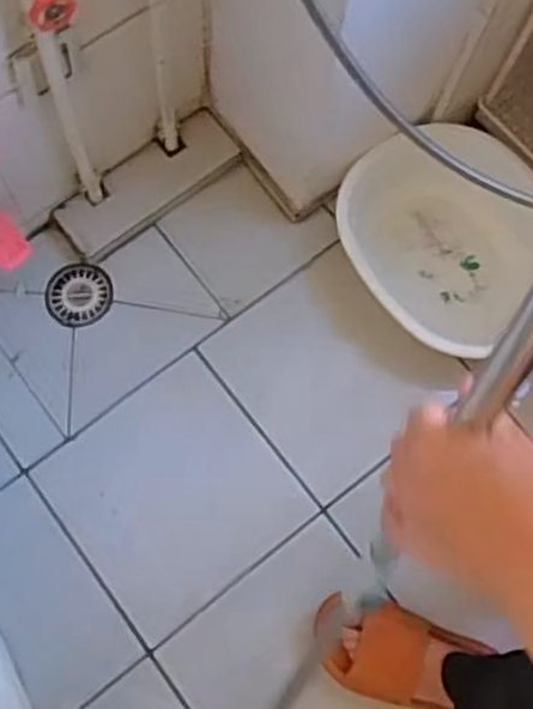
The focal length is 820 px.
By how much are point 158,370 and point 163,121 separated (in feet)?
1.277

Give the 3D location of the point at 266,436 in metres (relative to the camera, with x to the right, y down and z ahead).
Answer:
(-0.001, 0.120, 1.218)

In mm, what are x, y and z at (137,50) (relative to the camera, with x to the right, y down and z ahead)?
(-172, -404, 1058)

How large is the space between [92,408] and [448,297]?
0.569m

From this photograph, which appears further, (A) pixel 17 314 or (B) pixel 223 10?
(A) pixel 17 314

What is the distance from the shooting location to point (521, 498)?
0.436 m

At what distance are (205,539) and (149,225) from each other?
487mm

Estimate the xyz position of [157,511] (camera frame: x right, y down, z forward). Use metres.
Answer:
(-0.158, 0.225, 1.181)

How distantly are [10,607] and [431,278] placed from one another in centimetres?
77.6

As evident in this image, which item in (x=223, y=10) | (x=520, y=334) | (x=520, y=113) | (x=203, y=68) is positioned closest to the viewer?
(x=520, y=334)

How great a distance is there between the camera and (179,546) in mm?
1165

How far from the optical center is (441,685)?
1.088 m

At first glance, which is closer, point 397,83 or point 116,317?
point 397,83

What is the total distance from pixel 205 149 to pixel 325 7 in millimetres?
526

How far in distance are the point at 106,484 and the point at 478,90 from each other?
808mm

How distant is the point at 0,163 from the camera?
104.5 centimetres

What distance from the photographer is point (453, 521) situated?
44.5 cm

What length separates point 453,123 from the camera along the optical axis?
1.262 m

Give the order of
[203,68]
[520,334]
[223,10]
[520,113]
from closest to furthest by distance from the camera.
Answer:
[520,334] < [223,10] < [203,68] < [520,113]

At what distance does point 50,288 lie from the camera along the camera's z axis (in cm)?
125.8

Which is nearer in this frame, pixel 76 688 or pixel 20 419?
pixel 76 688

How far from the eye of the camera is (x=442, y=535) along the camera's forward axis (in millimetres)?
448

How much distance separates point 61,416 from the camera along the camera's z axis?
1.212 m
